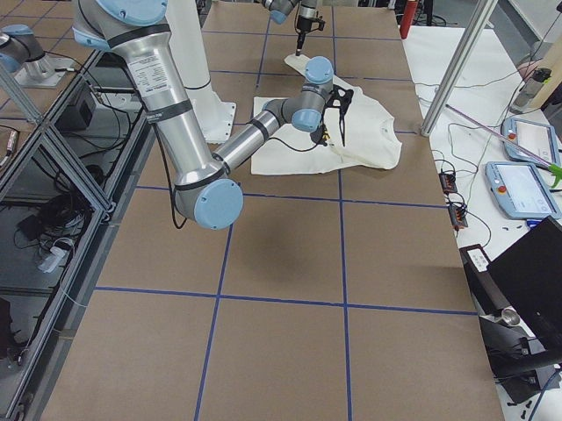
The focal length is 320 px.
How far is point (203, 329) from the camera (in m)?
0.967
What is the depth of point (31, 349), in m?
1.595
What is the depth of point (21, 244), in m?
1.952
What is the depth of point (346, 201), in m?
1.234
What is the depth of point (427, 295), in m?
1.027
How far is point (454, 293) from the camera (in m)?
1.030
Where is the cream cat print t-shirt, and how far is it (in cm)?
(371, 139), 143.6 cm
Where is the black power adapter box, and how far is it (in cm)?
(77, 117), 242.6 cm
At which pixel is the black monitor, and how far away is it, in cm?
(527, 276), 87.7 cm
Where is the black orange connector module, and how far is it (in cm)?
(448, 181), 137.9 cm
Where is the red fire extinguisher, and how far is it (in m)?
(408, 15), 2.003 m
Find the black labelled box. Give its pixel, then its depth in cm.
(489, 295), 107.3 cm
